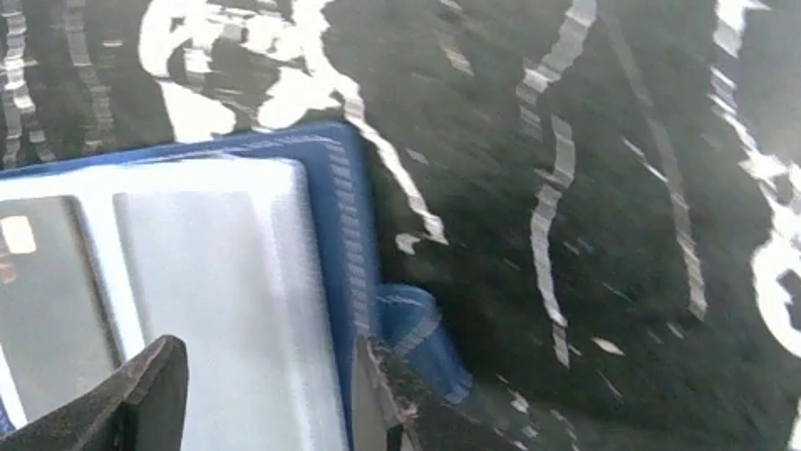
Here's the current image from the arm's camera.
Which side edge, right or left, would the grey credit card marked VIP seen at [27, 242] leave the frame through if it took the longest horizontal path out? right
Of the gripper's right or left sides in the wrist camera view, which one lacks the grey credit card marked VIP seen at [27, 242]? right
